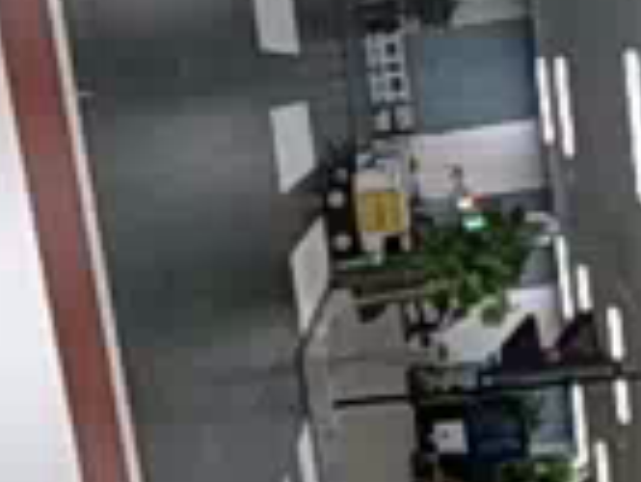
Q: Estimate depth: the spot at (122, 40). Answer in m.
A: 3.76 m
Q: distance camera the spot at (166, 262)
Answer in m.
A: 3.93 m
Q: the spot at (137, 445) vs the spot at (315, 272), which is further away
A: the spot at (315, 272)
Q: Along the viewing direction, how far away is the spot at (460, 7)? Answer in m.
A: 11.54 m
